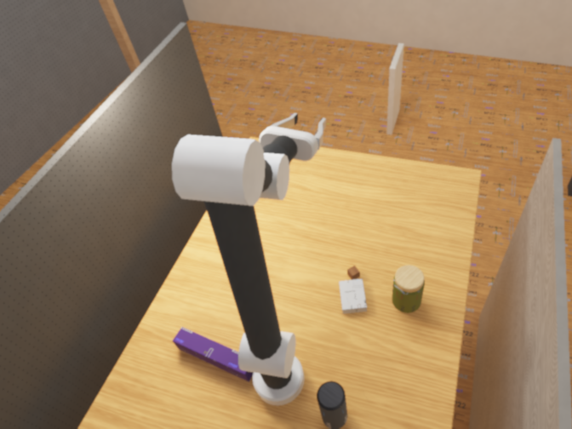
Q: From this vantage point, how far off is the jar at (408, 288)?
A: 37.9 inches
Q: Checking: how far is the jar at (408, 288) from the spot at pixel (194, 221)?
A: 31.9 inches
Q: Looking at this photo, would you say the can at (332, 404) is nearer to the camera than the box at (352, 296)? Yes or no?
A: yes
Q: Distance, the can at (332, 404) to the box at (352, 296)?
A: 12.1 inches
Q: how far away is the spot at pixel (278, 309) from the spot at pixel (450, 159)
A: 72.0 inches
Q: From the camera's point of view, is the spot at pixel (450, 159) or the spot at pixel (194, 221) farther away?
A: the spot at pixel (450, 159)
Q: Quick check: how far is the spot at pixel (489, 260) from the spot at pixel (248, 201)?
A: 73.3 inches
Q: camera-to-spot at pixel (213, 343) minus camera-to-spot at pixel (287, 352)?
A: 7.3 inches
